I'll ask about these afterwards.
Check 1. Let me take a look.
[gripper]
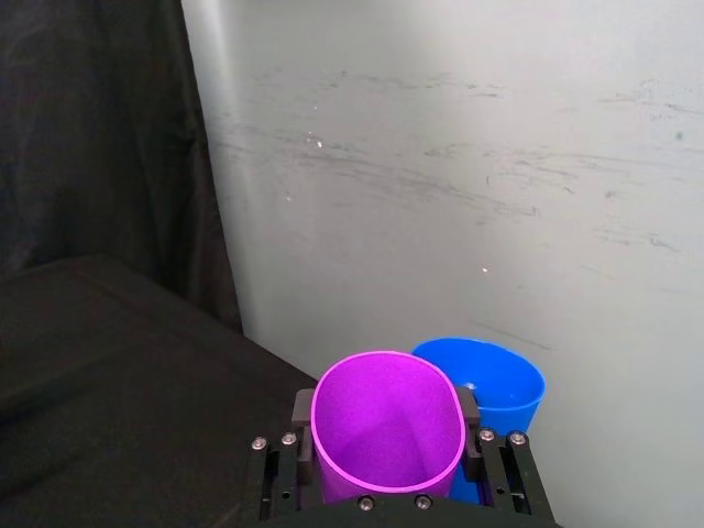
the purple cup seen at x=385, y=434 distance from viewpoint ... 17.1 centimeters
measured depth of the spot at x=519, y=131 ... 53.6 centimeters
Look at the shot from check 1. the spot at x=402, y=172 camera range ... 66.3 centimeters
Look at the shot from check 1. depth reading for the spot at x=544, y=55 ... 49.0 centimeters
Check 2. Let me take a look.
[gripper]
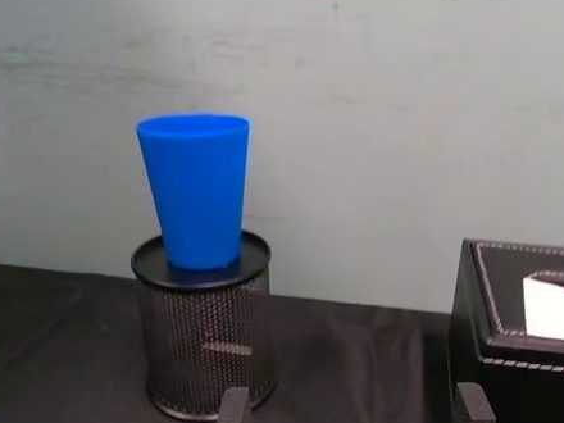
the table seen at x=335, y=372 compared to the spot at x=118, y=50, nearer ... the table seen at x=335, y=372
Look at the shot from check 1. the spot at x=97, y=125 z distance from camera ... 72.2 centimeters
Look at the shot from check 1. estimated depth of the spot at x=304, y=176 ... 80.1 centimeters
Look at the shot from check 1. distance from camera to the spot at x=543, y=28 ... 48.2 centimeters
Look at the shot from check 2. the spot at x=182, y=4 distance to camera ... 68.6 centimeters
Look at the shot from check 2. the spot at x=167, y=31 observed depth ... 70.2 centimeters
